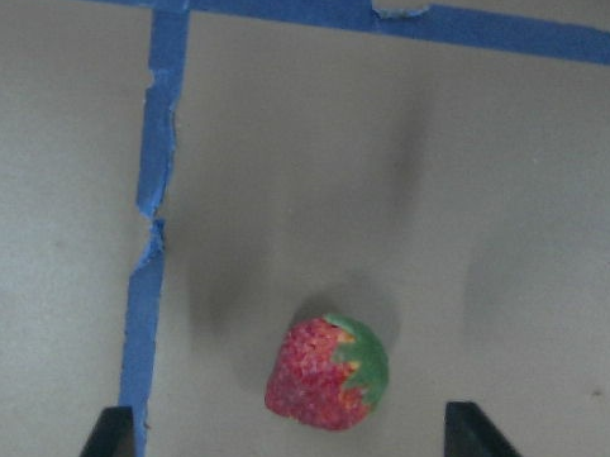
The red strawberry: how wide?
A) 1.5 cm
B) 3.0 cm

B)

Give me the range from the camera to the red strawberry.
A) 5.1 cm
B) 2.9 cm
C) 8.9 cm
D) 15.6 cm

D)

